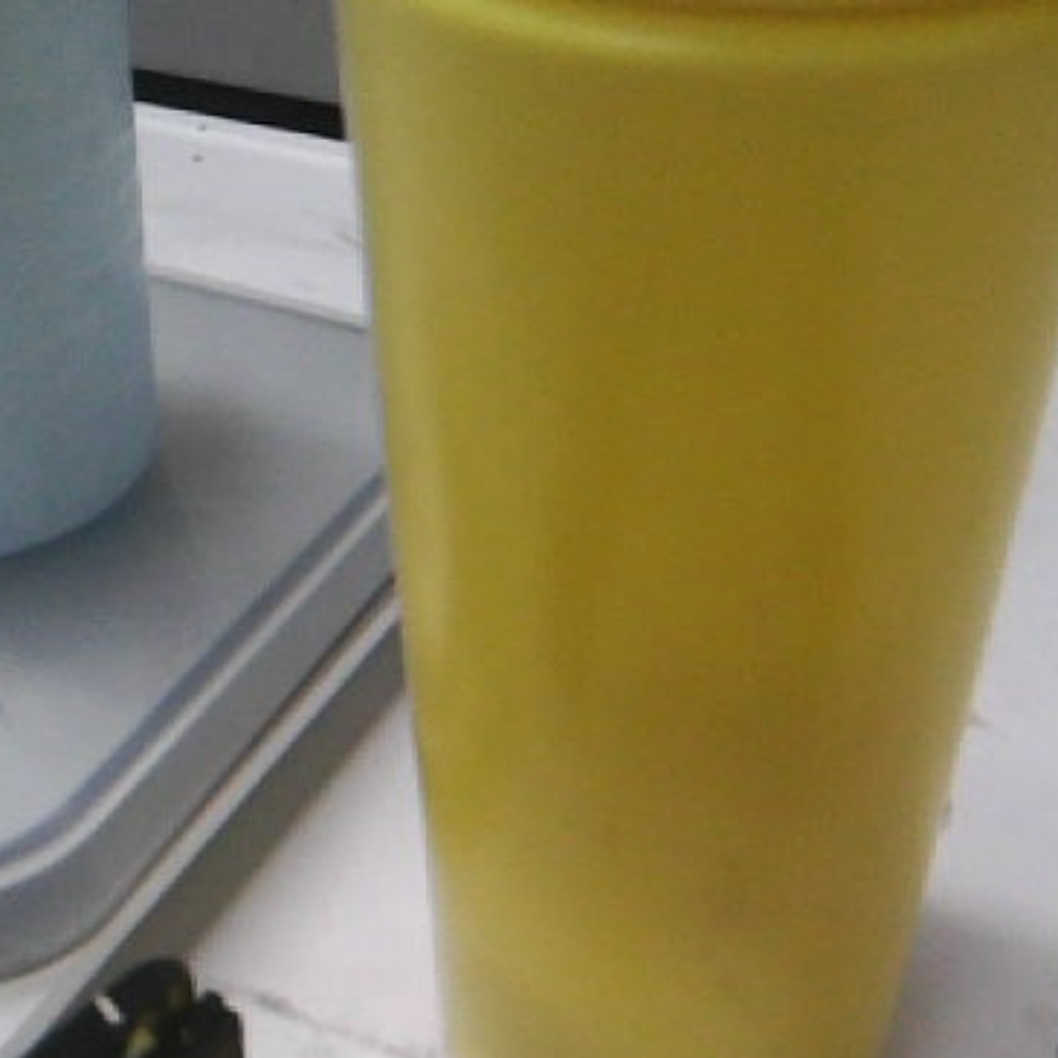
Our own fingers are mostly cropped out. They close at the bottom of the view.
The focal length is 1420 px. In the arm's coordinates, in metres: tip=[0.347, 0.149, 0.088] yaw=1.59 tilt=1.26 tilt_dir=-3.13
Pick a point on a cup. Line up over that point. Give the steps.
Cup: at (729, 262)
Going straight down, the gripper lands: below the image
Offset right in the image ≈ 0.003 m
Offset up in the image ≈ 0.024 m
Image right, in the arm's axes = (cos(yaw), sin(yaw)) = (cos(1.59), sin(1.59)) = (-0.019, 1.000)
Image up, in the arm's axes = (-sin(yaw), cos(yaw)) = (-1.000, -0.019)
Move = offset right × image right + offset up × image up = 0.003 × (-0.019, 1.000) + 0.024 × (-1.000, -0.019) = (-0.024, 0.003) m
Target = tip + move = (0.347, 0.149) + (-0.024, 0.003) = (0.323, 0.152) m
Distance to move = √((-0.024)² + 0.003²) = 0.024 m
Lined up before the move (within 0.02 m)? 0.024 ≥ 0.02, so no
